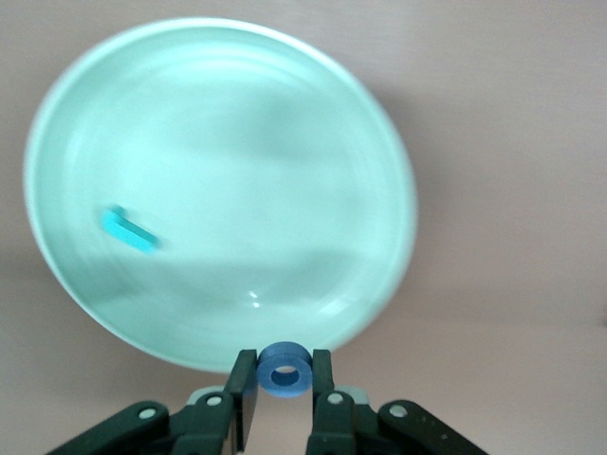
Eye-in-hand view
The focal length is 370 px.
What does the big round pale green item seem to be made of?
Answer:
It seems to be made of smooth, shiny plastic.
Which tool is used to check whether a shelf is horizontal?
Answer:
A spirit level
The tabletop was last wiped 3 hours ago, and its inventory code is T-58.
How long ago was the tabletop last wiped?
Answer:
The tabletop was last wiped 3 hours ago.
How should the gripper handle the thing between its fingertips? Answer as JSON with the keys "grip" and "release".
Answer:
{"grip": "hold it firmly by its outer sides without crushing it", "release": "lower it gently before opening the fingers"}
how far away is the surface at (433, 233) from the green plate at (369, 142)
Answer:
3.1 in or so.
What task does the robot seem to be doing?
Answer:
Moving small items onto a plate
